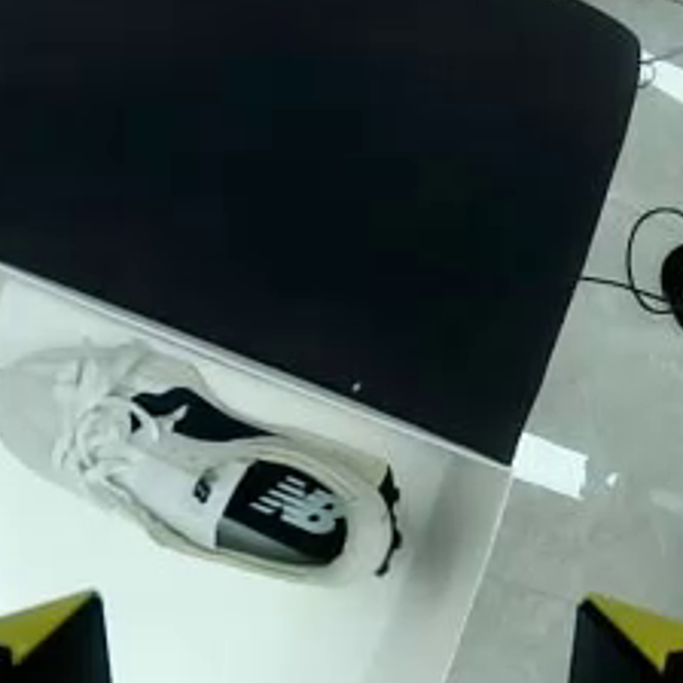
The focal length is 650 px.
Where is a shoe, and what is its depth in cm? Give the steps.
Position in the image: (120, 425)
Endpoints: (155, 540), (222, 406)
Apparent size = √((222 - 155)² + (540 - 406)²) = 150 px
Actual size ≈ 9.1 cm
Distance from the camera = focal length · actual size / apparent size = 650 · 9.1 / 150 = 39.4 cm
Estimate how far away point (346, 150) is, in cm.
45.0
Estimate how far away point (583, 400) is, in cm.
119.5
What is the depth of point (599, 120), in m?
0.444
